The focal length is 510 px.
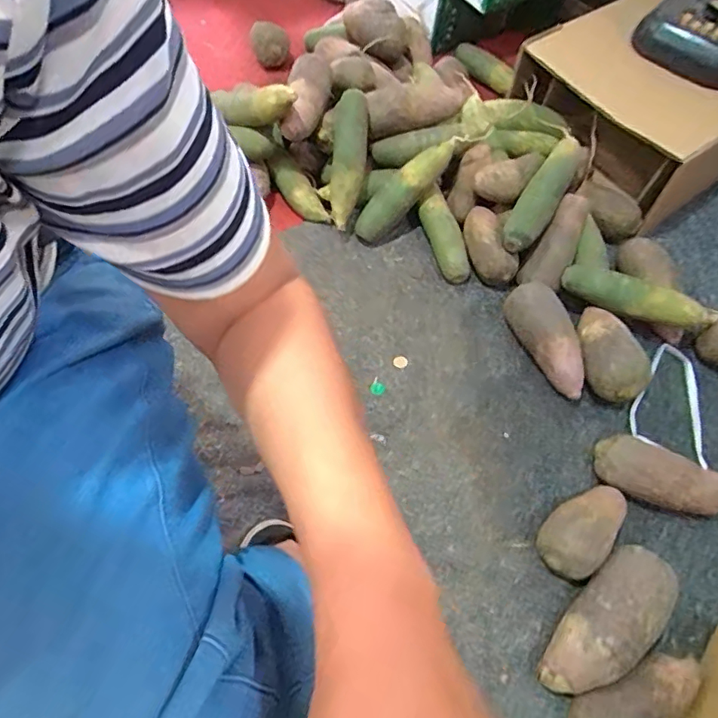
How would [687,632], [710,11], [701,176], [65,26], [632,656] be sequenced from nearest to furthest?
[65,26] < [632,656] < [687,632] < [710,11] < [701,176]

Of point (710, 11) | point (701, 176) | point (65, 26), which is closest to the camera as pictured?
point (65, 26)

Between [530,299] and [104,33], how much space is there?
0.626 meters

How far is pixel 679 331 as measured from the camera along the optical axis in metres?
0.757

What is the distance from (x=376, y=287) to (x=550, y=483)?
38.8 centimetres

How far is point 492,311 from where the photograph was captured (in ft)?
2.573

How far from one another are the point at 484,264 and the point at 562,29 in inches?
16.88

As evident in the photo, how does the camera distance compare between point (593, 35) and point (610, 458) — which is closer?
point (610, 458)

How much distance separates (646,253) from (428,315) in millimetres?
363

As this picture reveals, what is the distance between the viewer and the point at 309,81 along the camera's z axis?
0.792m

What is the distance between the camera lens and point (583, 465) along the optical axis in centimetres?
68.0

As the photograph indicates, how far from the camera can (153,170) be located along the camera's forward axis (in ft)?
0.655

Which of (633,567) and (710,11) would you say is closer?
(633,567)

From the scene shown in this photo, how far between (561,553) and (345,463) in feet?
1.500

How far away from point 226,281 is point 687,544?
67.0 cm

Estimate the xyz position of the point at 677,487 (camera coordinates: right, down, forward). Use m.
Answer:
(0.383, 0.155, 0.613)

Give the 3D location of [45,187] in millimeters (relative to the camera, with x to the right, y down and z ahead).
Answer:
(-120, -66, 196)

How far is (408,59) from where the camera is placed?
0.971 m

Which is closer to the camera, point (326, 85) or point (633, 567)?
point (633, 567)

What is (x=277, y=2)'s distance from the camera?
1229 mm

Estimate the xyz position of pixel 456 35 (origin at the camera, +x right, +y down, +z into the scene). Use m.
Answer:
(0.202, -0.671, 1.057)

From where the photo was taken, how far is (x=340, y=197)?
2.562 ft

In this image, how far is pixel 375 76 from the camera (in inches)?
33.63
